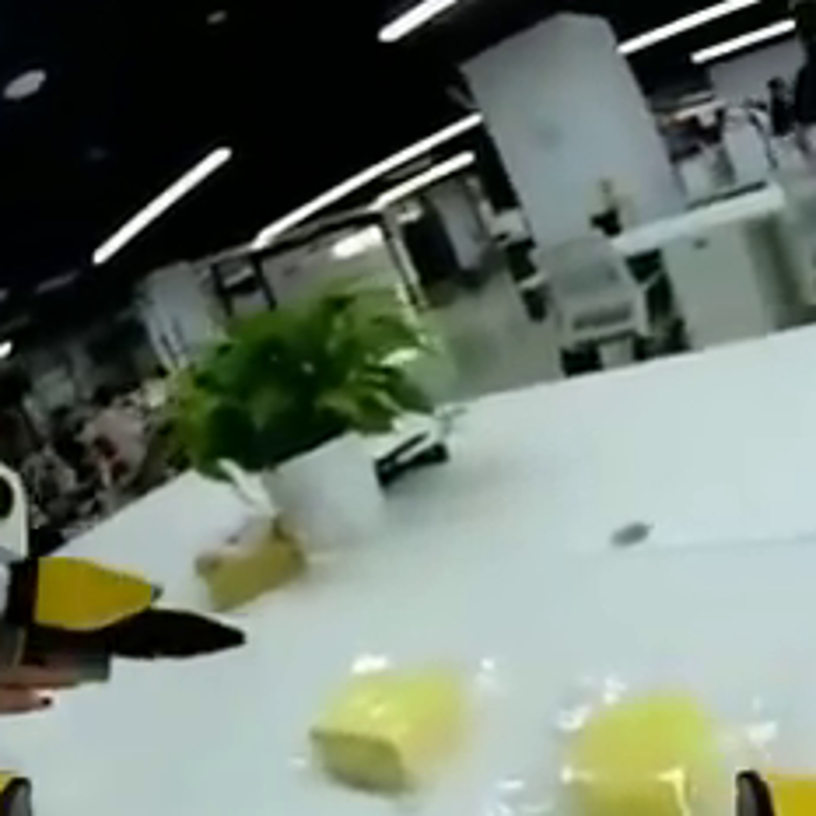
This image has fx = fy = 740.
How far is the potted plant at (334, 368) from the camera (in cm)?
98.4
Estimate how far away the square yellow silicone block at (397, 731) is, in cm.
49.0
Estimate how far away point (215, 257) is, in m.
5.790
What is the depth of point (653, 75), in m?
5.358
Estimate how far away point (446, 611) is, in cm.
66.1
